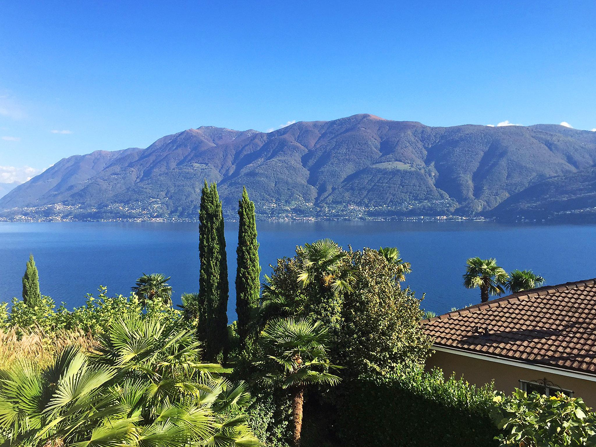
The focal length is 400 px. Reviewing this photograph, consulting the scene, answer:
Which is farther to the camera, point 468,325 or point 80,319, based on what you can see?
point 80,319

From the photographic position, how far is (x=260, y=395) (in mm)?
9109

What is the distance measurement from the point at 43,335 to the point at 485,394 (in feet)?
33.0

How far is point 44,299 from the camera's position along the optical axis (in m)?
15.4

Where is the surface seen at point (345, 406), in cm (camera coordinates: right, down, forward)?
(116, 442, 967)

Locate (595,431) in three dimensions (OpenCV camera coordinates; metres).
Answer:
(3.23, 2.26, 4.35)

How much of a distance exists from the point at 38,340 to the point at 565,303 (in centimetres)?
1221

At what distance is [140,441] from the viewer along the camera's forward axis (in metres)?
4.41

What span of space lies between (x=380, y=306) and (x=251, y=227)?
1003cm

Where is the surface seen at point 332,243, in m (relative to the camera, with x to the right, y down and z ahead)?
(1.02, 0.60, 11.92)

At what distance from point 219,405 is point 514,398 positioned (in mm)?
4965

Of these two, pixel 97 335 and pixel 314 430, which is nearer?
pixel 97 335

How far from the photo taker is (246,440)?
5984 mm

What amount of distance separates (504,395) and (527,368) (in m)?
1.24

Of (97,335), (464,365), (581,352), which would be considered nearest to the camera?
(97,335)

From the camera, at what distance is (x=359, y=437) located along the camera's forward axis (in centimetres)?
926

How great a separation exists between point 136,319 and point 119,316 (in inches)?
153

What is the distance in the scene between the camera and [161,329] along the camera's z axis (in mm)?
6352

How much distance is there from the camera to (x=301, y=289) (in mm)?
10820

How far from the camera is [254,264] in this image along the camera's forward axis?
18.3m

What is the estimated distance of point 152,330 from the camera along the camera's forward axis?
6.03m

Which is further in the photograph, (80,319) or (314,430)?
(80,319)

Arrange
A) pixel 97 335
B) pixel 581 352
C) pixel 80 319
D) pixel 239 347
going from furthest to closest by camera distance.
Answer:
pixel 239 347 → pixel 80 319 → pixel 581 352 → pixel 97 335
